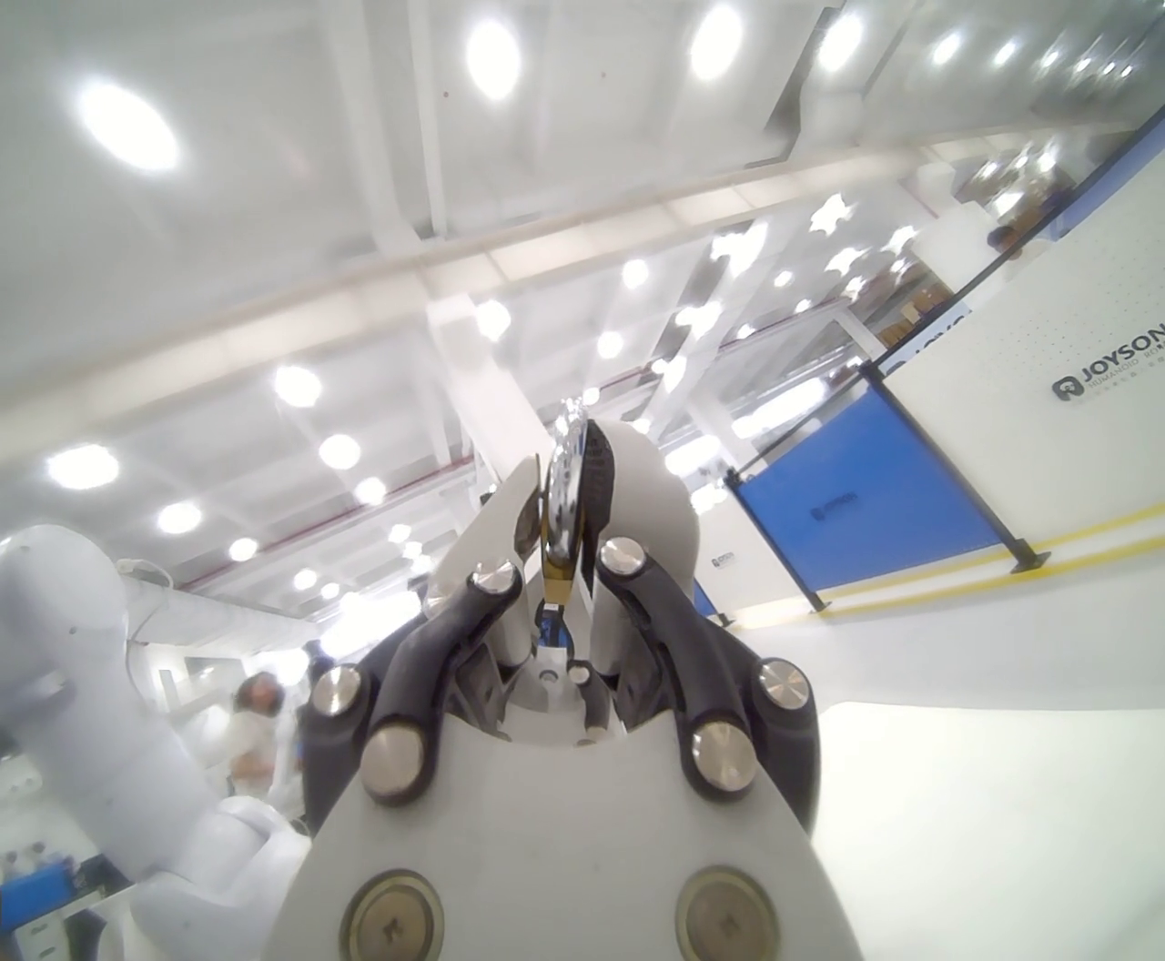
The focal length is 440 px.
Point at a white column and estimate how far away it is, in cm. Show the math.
Position in the image: (503, 425)
Edges: (452, 404), (508, 373)
Apparent size = √((508 - 452)² + (404 - 373)²) = 64 px
True size ≈ 48.1 cm
Depth = focal length · true size / apparent size = 440 · 48.1 / 64 = 330.7 cm
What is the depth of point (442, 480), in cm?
620.6
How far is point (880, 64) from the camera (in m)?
4.14
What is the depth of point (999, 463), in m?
1.82
